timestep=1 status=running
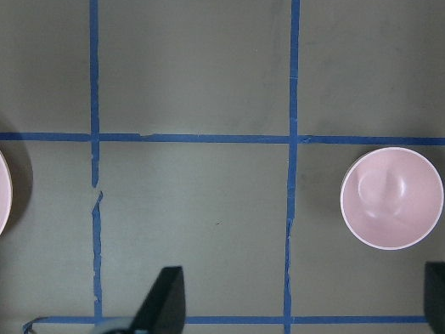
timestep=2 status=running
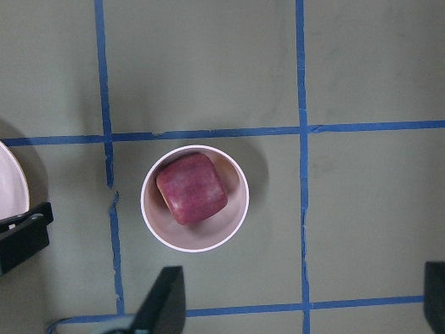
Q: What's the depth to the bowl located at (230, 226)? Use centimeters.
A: ~46.6 cm
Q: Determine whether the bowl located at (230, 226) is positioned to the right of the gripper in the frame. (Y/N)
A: N
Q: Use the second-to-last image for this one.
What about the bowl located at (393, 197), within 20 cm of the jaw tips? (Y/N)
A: N
